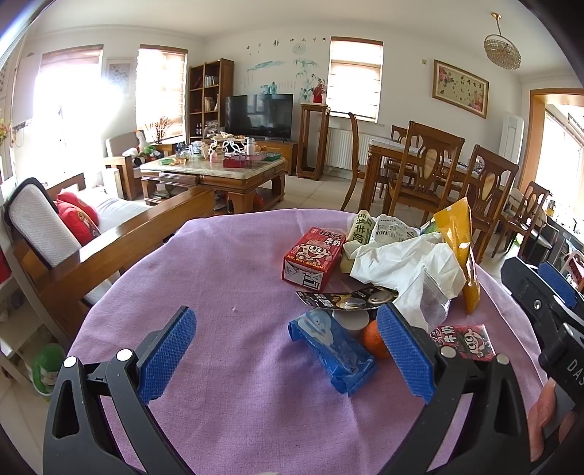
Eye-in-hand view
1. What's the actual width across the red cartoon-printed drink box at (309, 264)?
2.1 inches.
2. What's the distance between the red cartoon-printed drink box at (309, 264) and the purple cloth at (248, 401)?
5.8 inches.
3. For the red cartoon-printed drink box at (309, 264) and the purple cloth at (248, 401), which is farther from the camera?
The red cartoon-printed drink box.
